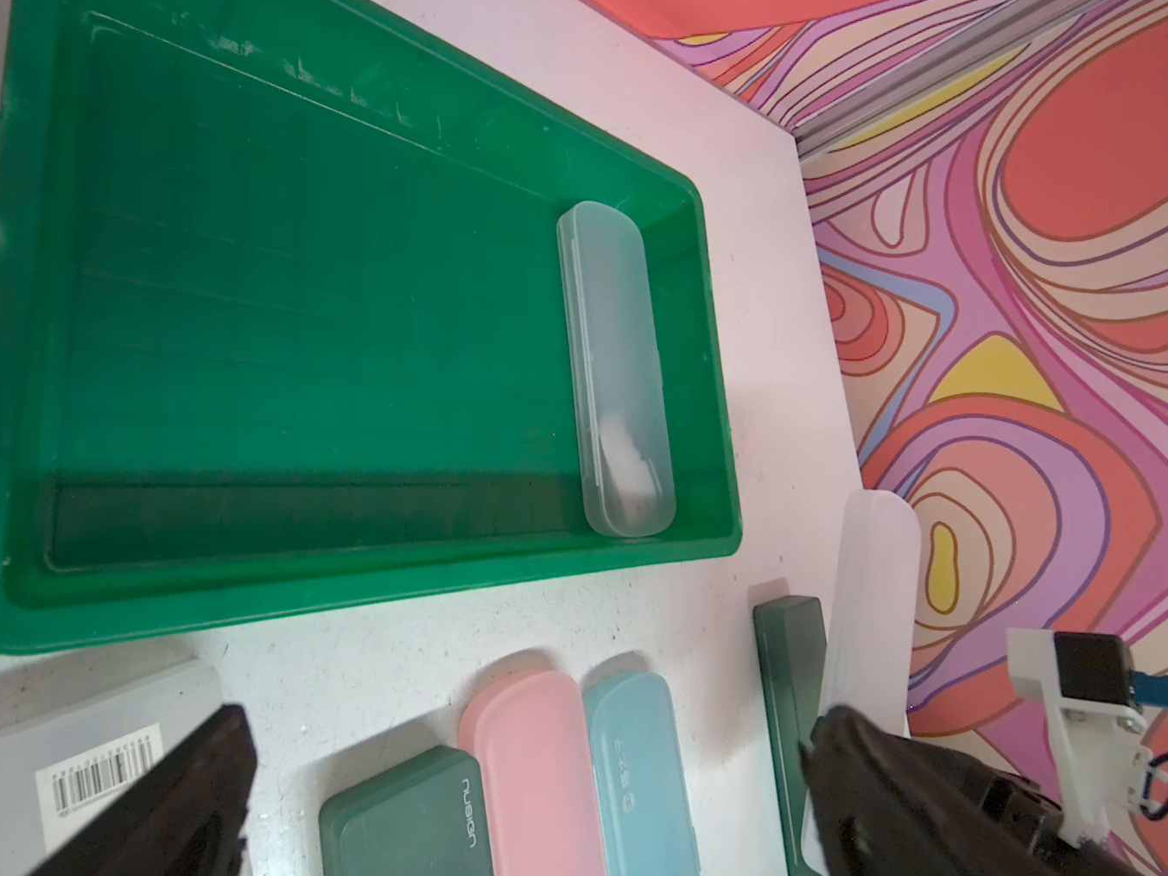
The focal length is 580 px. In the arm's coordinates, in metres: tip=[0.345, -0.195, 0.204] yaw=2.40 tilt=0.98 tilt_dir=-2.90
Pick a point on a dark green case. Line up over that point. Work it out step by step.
Dark green case: pixel (790, 681)
Going straight down, the gripper lands at: (231, 656)
Offset right in the image ≈ 0.405 m
Offset up in the image ≈ -0.036 m
Image right, in the arm's axes = (cos(yaw), sin(yaw)) = (cos(2.40), sin(2.40)) = (-0.737, 0.675)
Image up, in the arm's axes = (-sin(yaw), cos(yaw)) = (-0.675, -0.737)
Move = offset right × image right + offset up × image up = 0.405 × (-0.737, 0.675) + (-0.036) × (-0.675, -0.737) = (-0.274, 0.300) m
New position = tip + move = (0.345, -0.195) + (-0.274, 0.300) = (0.071, 0.105) m
Length of the move = √((-0.274)² + 0.300²) = 0.406 m
Already lined up (within 0.02 m)? 0.406 ≥ 0.02, so no
